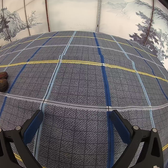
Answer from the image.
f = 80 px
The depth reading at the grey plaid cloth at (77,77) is 15.7cm.
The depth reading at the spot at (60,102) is 12.1cm.
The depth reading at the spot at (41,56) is 20.2cm.
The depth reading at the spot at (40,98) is 12.2cm.
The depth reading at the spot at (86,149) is 7.9cm.
